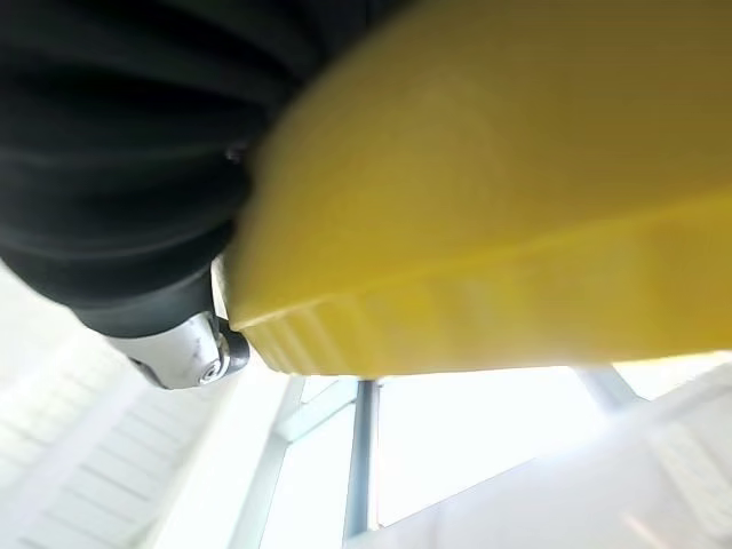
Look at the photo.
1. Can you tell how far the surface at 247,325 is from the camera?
7.3 centimetres.
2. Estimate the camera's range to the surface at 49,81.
4.3 centimetres.
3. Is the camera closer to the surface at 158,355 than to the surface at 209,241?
No.
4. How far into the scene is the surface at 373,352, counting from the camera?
6.6 centimetres.
